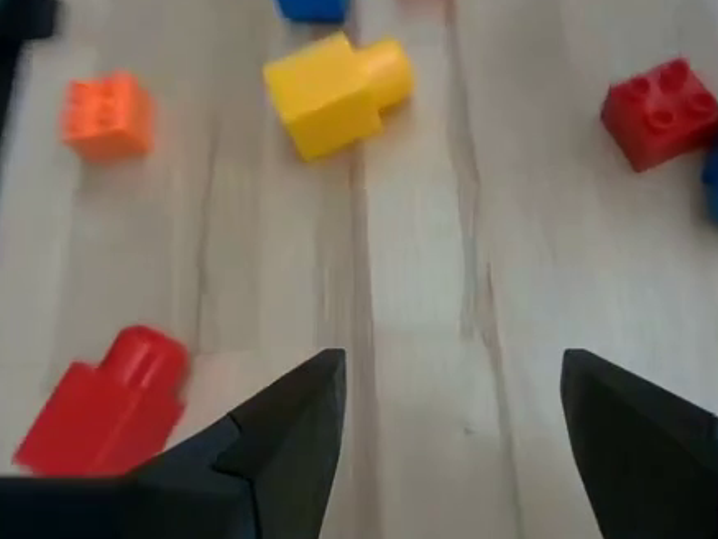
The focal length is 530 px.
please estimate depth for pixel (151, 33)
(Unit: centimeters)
29.2

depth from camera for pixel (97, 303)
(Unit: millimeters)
240

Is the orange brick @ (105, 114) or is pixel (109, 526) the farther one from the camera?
orange brick @ (105, 114)

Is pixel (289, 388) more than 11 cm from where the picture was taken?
no

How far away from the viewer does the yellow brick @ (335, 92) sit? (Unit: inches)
8.4

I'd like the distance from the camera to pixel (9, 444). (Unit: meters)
0.225

